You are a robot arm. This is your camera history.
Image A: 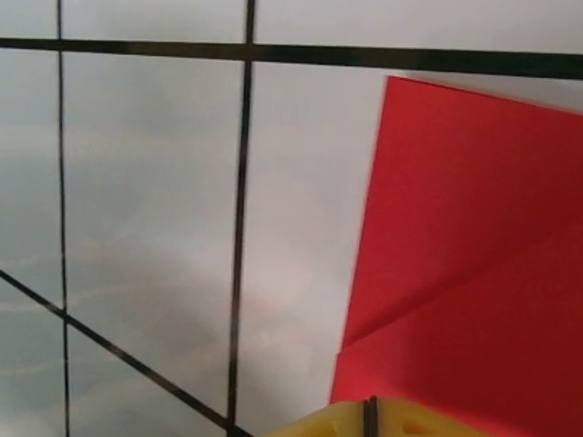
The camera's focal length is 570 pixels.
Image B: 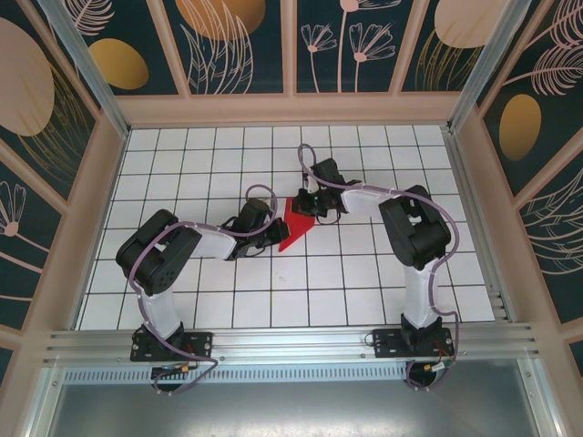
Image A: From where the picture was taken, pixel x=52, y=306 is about 9.3 in away.
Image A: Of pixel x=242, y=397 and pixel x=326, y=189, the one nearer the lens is pixel x=326, y=189.
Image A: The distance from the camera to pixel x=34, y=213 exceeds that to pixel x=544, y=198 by 6.0 in.
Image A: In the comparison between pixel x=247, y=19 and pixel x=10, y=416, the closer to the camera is pixel x=247, y=19.
